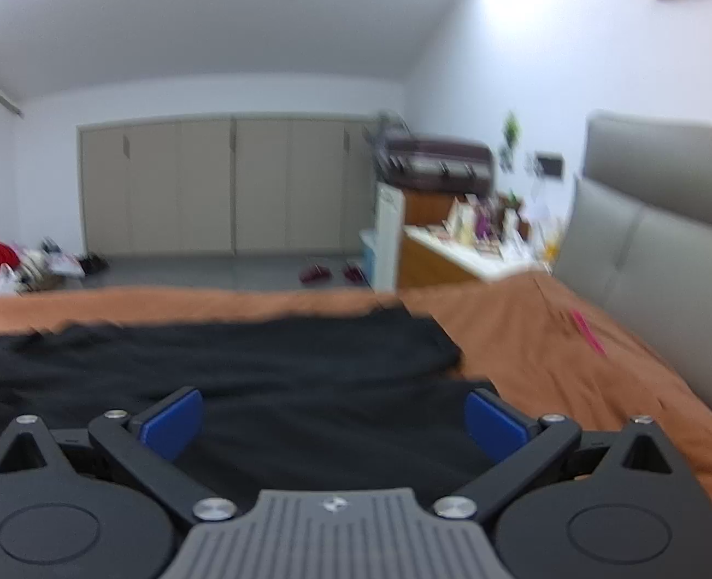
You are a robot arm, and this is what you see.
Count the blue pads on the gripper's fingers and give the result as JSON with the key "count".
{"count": 2}
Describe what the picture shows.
A gripper with blue-padded fingers faces a bed with an orange-brown cover and dark cloth on it, in a room with a wide closet and a cluttered side table.
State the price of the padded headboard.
I can't tell the headboard's price from a photo.
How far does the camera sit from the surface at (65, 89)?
Close to 226.6cm.
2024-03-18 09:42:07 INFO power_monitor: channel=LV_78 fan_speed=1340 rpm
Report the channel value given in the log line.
The channel is LV_78.
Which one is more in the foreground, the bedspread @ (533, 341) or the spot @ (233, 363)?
The spot @ (233, 363) is closer to the camera.
